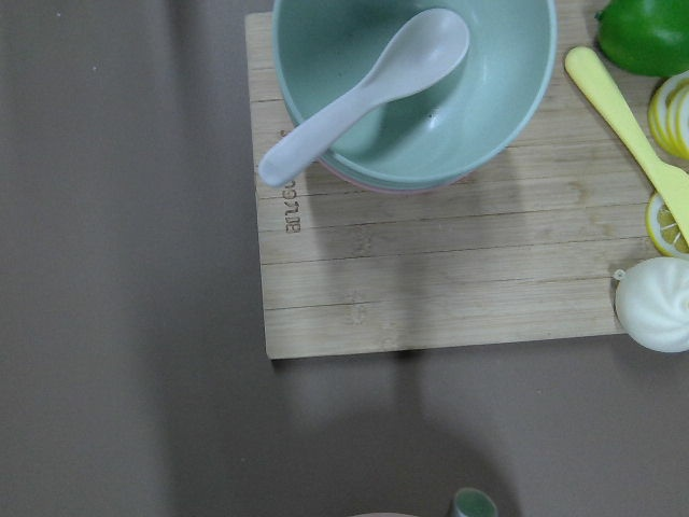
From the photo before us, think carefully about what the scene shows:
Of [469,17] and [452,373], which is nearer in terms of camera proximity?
[469,17]

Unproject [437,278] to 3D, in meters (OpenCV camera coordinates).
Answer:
(0.062, 0.014, 0.334)

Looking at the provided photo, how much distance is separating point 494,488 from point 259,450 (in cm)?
16.2

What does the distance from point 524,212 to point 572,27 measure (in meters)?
0.13

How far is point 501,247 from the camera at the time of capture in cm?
33.4

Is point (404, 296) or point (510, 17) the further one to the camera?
point (404, 296)

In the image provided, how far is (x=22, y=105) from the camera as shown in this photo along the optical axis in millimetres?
359

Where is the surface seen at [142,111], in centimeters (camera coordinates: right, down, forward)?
(-14.5, -10.4, 35.6)

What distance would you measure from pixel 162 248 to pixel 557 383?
28.9cm

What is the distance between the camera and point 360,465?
0.34m

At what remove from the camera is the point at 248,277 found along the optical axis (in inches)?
13.71

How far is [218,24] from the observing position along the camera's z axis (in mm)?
358

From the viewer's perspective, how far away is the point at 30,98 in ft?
1.18

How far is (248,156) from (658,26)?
271mm

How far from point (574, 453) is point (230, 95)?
34.4 cm

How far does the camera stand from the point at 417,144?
28.2 centimetres

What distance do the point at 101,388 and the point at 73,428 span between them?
0.03 m

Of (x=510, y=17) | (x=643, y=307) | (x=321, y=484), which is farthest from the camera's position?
(x=321, y=484)

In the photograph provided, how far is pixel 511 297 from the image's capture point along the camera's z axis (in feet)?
1.09

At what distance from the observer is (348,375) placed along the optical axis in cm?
34.4

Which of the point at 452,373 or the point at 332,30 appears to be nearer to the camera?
the point at 332,30

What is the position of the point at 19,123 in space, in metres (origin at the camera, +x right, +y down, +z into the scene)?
(-0.236, -0.097, 0.359)

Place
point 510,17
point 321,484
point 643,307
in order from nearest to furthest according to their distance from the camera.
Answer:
point 510,17, point 643,307, point 321,484
